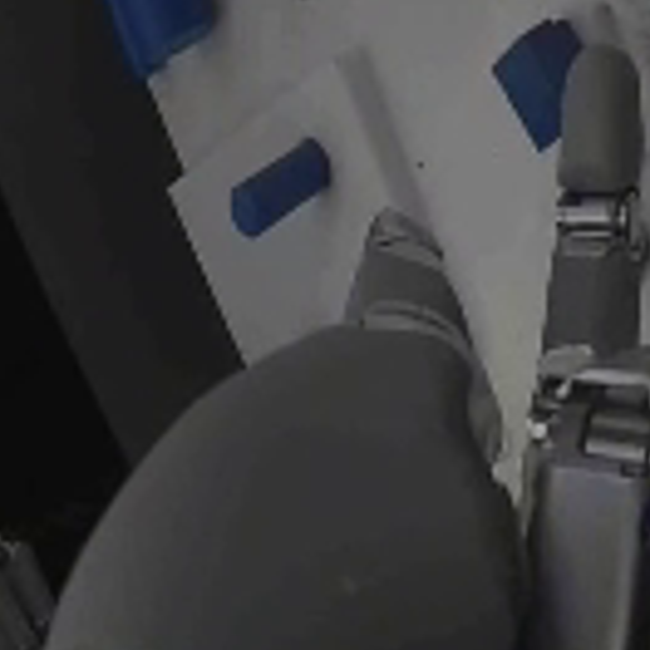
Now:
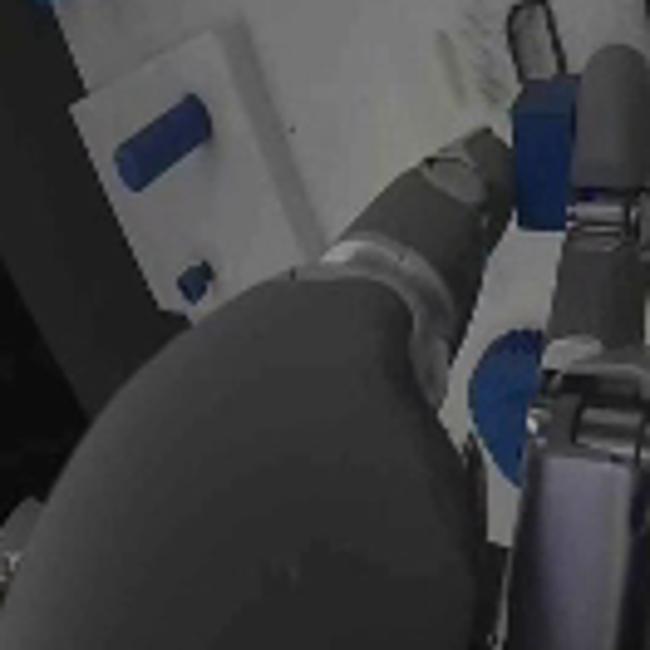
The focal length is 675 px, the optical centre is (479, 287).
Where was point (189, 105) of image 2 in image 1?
[305, 149]
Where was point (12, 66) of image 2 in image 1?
[103, 166]
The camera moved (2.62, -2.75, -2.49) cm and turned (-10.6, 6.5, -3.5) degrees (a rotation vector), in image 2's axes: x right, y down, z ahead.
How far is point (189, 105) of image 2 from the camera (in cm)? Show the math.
In image 1: (305, 149)
Lens distortion: too large to triangulate
Depth by eye ≈ 22.1 cm
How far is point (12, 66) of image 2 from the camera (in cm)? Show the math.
In image 1: (103, 166)
Lens distortion: too large to triangulate
Depth by eye ≈ 33.5 cm
